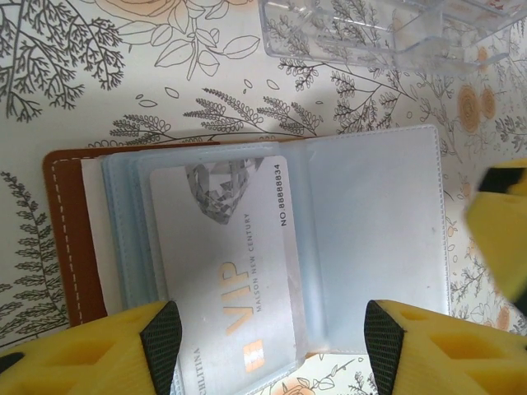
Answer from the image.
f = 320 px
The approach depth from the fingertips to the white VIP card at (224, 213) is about 1.2 inches.
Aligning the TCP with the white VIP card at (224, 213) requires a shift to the left.
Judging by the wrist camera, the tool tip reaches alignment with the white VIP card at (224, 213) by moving up.
